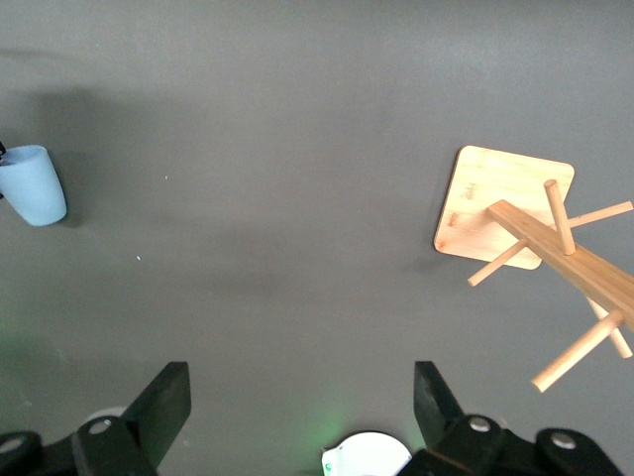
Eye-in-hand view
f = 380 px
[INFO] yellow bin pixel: Not in the image.
[INFO] the spot at <272, 264> → the spot at <275, 229> length (millimeters): 59
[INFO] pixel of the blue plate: No blue plate in view.
[INFO] 3D distance between the spot at <131, 362> and the rack at <540, 229> (millimeters): 702
